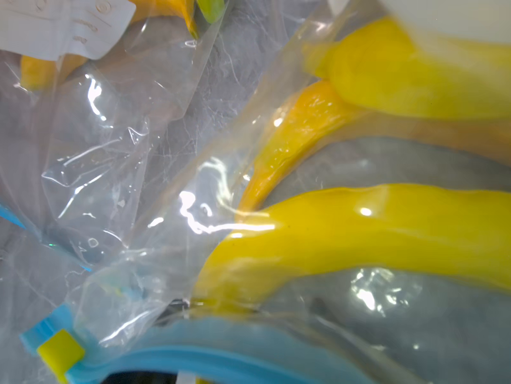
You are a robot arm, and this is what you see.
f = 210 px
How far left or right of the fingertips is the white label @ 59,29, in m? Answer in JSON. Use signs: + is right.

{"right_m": -0.133}

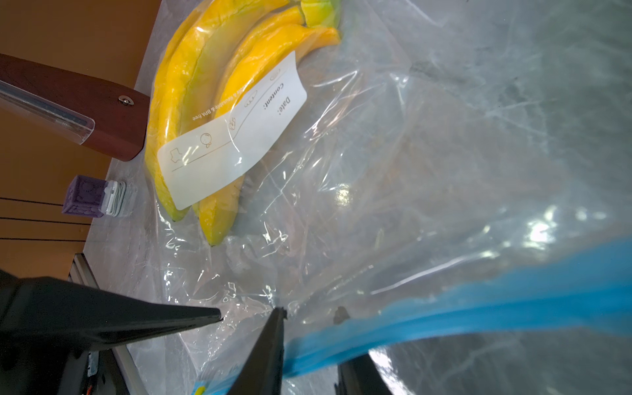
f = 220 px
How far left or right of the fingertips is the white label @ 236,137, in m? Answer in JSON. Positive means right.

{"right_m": -0.054}

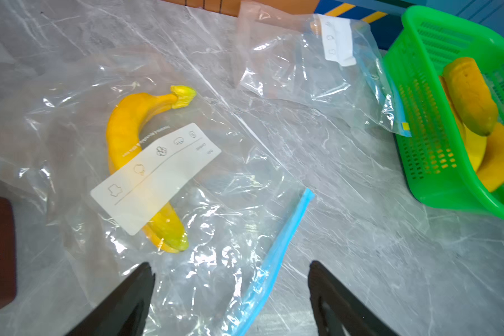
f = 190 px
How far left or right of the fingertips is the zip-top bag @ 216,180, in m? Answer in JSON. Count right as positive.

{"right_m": -0.022}

